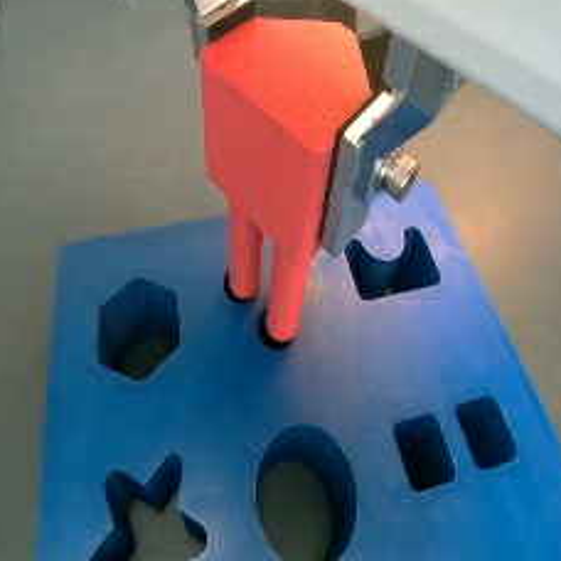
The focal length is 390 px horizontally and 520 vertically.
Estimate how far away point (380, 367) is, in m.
0.191
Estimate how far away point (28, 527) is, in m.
0.194
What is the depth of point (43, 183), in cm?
29.7
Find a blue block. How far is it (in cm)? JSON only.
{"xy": [402, 387], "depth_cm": 18.7}
